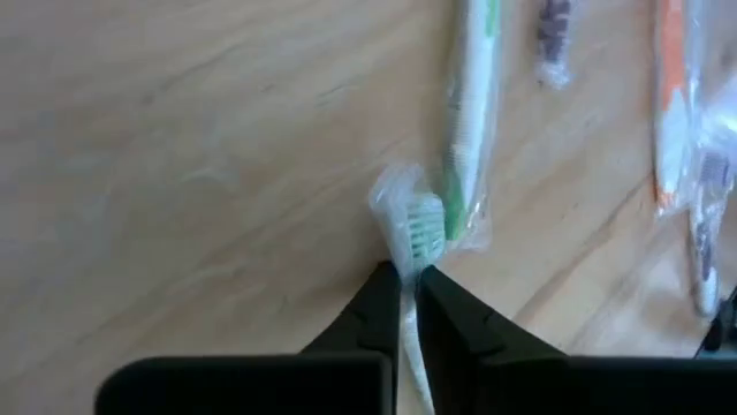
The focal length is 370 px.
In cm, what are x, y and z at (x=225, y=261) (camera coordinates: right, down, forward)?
(-3.3, 1.1, 8.3)

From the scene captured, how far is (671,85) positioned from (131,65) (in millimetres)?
237

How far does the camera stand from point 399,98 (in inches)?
3.98

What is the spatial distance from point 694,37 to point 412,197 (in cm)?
20.7

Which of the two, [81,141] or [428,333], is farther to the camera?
[428,333]

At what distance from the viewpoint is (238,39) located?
76 millimetres

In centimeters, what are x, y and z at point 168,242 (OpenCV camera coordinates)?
(-4.1, 0.6, 7.6)

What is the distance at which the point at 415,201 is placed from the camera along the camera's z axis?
107 mm

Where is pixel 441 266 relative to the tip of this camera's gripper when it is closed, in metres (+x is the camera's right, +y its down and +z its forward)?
(0.013, -0.001, 0.013)

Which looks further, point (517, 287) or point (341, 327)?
point (517, 287)

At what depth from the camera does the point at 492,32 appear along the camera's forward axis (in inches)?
4.32

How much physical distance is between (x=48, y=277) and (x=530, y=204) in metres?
0.14

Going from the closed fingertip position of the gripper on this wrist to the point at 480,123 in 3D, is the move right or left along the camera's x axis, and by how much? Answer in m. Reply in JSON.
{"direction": "right", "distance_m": 0.023}

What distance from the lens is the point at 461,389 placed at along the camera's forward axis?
2.59 inches

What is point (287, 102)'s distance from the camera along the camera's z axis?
8.4 centimetres

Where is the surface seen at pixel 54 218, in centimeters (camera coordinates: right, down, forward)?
(-5.6, 0.1, 6.5)

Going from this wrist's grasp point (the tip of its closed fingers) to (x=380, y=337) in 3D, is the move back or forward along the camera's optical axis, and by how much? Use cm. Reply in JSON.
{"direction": "back", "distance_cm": 4.6}

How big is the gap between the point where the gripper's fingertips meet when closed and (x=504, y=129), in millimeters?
62

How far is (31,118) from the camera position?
0.200ft

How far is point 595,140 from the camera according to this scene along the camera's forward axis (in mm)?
163

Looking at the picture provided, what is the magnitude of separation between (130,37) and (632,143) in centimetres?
21.0

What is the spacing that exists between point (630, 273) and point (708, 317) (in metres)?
0.20

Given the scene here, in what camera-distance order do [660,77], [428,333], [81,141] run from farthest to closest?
[660,77] > [428,333] > [81,141]

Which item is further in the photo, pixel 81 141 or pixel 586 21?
pixel 586 21

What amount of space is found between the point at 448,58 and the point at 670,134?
0.17m

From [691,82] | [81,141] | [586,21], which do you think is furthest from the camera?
[691,82]

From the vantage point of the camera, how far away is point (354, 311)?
0.243 ft
